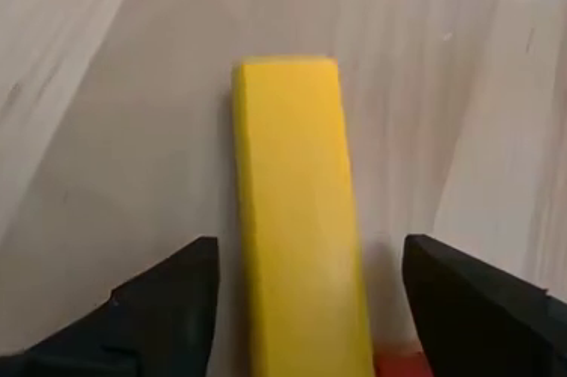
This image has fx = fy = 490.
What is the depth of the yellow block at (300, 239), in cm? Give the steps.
Physical size ≈ 2.4 cm
Edge pixels: (242, 245), (359, 233)
Size in pixels = √((359 - 242)² + (245 - 233)²) = 118 px
Distance = focal length · physical size / size in pixels = 490 · 2.4 / 118 = 10.0 cm
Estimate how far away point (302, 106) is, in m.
0.107
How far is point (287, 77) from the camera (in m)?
0.108
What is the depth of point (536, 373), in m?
0.062
